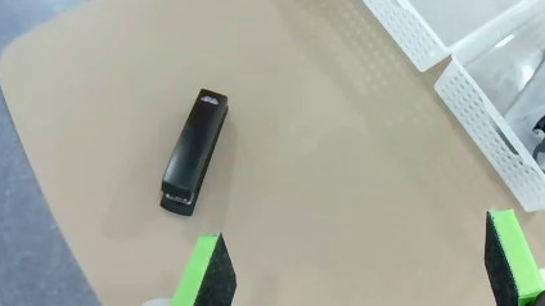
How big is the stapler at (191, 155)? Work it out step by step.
Real size ~ 12.0 cm
Endpoints: (172, 211), (213, 92)
Apparent size = sqrt((213 - 172)**2 + (211 - 92)**2) = 126 px
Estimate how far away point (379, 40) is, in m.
0.563
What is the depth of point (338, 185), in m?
0.476
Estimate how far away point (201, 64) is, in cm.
49.5
